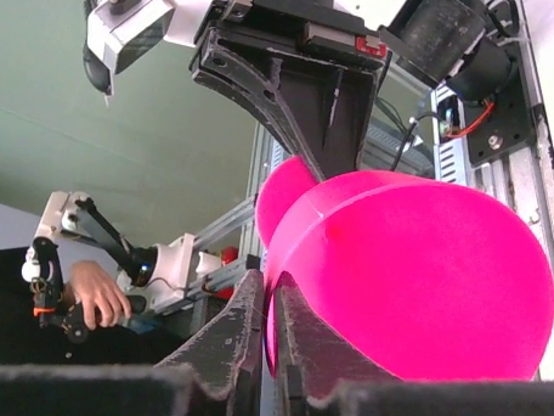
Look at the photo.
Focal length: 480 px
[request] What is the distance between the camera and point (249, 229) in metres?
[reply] 0.90 m
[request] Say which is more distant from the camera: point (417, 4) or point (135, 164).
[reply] point (135, 164)
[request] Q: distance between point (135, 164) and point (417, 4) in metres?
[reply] 1.56 m
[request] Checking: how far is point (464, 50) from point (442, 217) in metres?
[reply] 0.36 m
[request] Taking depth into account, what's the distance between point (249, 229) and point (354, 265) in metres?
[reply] 0.74 m
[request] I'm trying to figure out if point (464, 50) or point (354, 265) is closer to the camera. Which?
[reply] point (354, 265)
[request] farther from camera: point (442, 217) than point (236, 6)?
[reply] no
